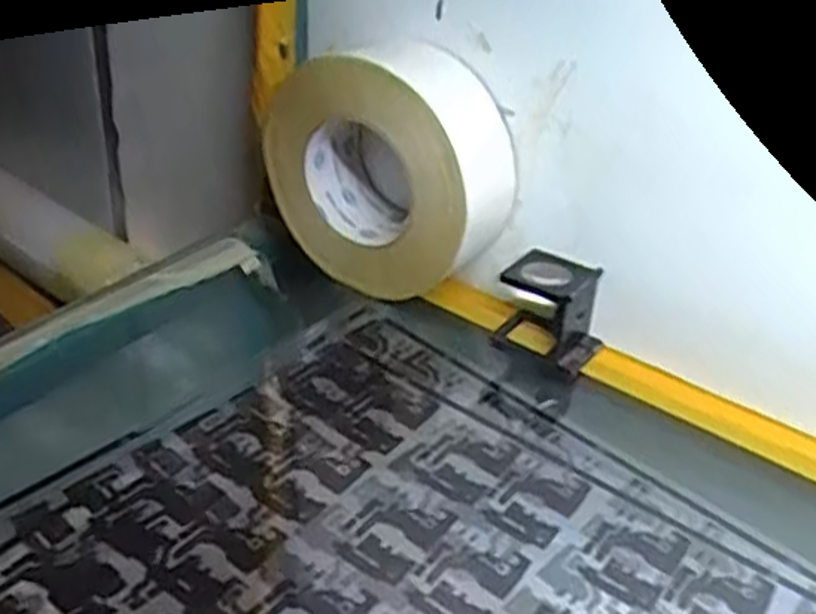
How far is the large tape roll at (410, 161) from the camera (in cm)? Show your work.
Endpoints: (390, 40), (388, 299)
Actual size ≈ 14.9 cm
Size in the image = √((390 − 388)² + (299 − 40)²) = 259 px
Focal length ≈ 870 px
Distance from the camera = focal length × actual size ÷ size in the image = 870 × 14.9 ÷ 259 = 50.1 cm
